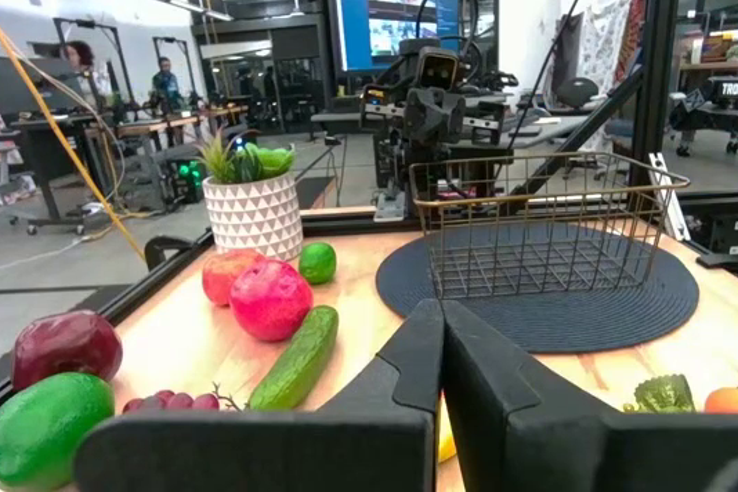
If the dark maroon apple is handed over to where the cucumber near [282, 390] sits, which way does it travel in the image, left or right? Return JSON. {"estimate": "right"}
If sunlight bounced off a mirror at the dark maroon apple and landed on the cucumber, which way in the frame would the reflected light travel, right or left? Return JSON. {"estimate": "right"}
